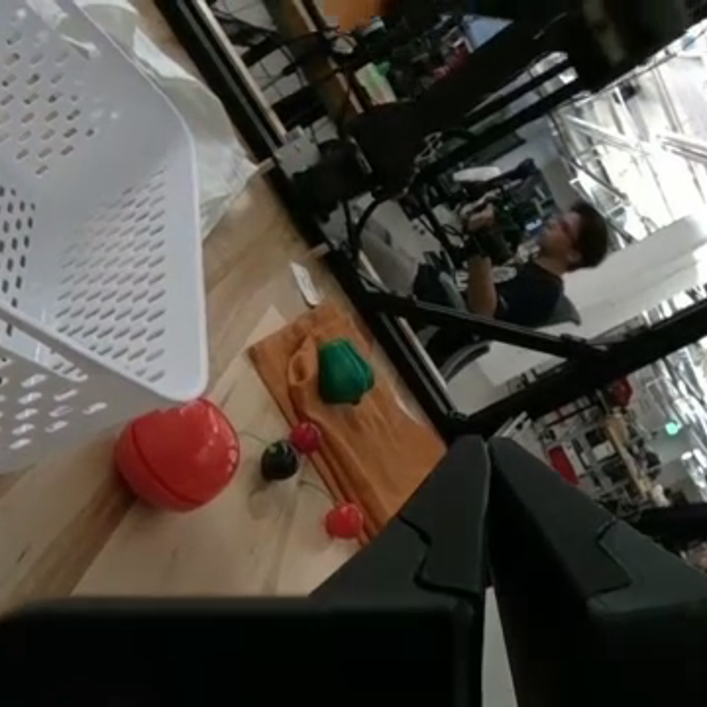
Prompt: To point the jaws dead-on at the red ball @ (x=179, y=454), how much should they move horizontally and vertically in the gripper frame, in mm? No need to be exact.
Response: You'd move 129 mm left and 84 mm down.

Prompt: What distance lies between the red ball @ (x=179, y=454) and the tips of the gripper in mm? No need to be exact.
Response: Around 222 mm to the red ball @ (x=179, y=454).

